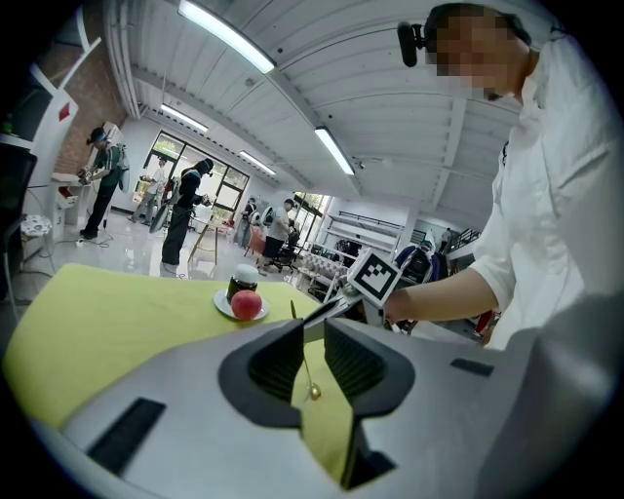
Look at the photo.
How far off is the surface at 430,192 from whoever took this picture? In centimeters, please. Roughly 231cm from the viewpoint.
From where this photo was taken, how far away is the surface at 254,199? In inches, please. 168in, roughly.
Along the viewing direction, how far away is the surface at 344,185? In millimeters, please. Roughly 3664mm.
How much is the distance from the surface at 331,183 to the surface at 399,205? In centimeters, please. That's roughly 183cm.
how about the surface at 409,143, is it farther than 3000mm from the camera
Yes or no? No
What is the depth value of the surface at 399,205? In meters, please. Approximately 2.97m.
